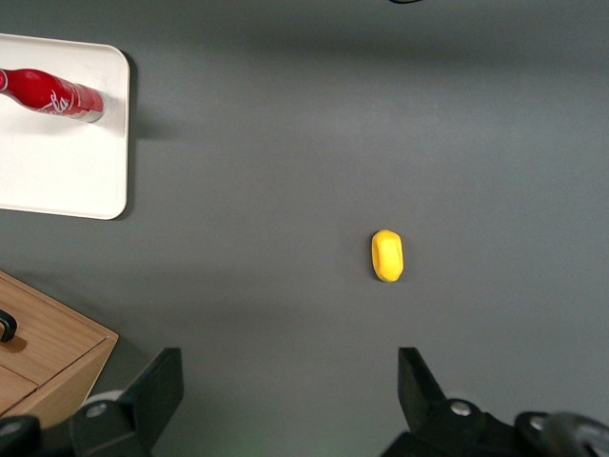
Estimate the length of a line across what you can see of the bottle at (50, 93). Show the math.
Physical size ≈ 5.2 cm
Edges: (44, 113), (57, 76)
Size in the image = √((57 − 44)² + (113 − 76)²) = 39 px
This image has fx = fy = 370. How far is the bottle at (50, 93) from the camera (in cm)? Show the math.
Distance from the camera = focal length × physical size ÷ size in the image = 370 × 5.2 ÷ 39 = 49.3 cm
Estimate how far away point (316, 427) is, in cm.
64.5
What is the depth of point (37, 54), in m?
0.559
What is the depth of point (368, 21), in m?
0.547
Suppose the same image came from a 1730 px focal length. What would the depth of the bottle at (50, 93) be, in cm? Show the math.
Distance from the camera = focal length × physical size ÷ size in the image = 1730 × 5.2 ÷ 39 = 230.7 cm
